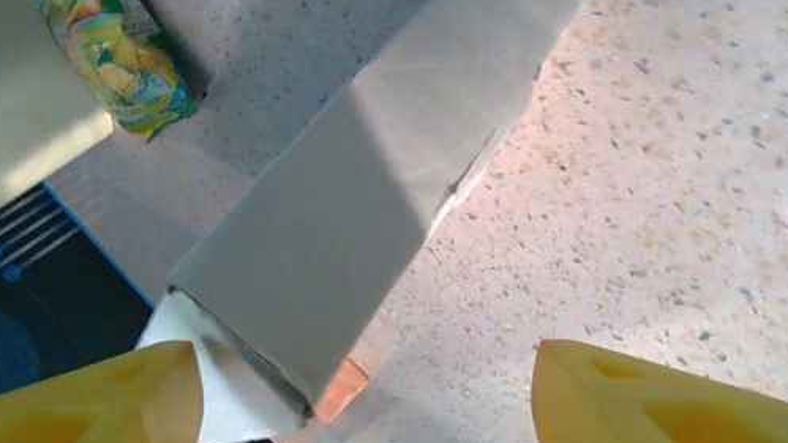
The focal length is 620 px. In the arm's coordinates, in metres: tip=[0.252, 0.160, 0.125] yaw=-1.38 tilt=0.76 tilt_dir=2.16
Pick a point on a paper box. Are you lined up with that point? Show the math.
Paper box: at (387, 177)
Going straight down, the gripper lands at: (665, 47)
Offset right in the picture ≈ -0.022 m
Offset up in the picture ≈ 0.004 m
Picture right, in the arm's axes = (cos(yaw), sin(yaw)) = (cos(-1.38), sin(-1.38)) = (0.190, -0.982)
Picture up, in the arm's axes = (-sin(yaw), cos(yaw)) = (0.982, 0.190)
Move = offset right × picture right + offset up × picture up = -0.022 × (0.190, -0.982) + 0.004 × (0.982, 0.190) = (0.000, 0.022) m
New position = tip + move = (0.252, 0.160) + (0.000, 0.022) = (0.252, 0.182) m
Distance to move = √(0.000² + 0.022²) = 0.022 m
Lined up (within 0.02 m)? 0.022 ≥ 0.02, so no
